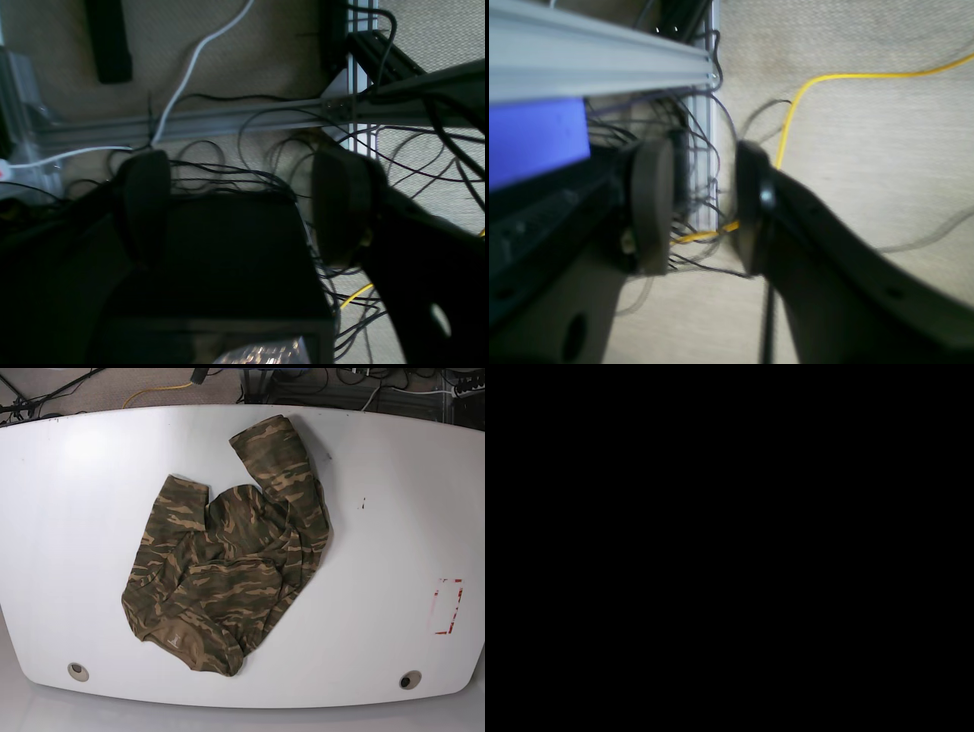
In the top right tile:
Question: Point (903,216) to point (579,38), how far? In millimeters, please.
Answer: 711 mm.

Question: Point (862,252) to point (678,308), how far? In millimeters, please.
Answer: 918 mm.

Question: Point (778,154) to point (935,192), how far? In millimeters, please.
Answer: 325 mm.

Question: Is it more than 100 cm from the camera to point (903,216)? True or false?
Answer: False.

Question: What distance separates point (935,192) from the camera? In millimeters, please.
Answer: 691 mm.

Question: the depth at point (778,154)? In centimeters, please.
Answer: 71 cm.

